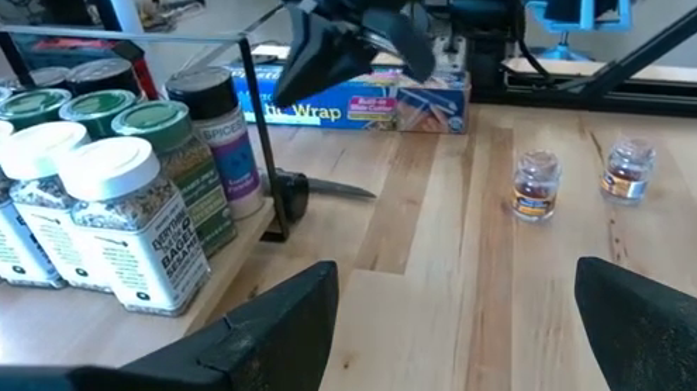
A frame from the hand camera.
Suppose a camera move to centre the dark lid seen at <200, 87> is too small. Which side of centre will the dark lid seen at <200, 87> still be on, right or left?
Left
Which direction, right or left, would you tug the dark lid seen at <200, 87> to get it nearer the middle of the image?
Right
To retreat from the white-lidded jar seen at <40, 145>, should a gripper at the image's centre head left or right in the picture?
Right
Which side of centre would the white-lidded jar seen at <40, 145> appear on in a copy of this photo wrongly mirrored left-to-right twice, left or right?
Left
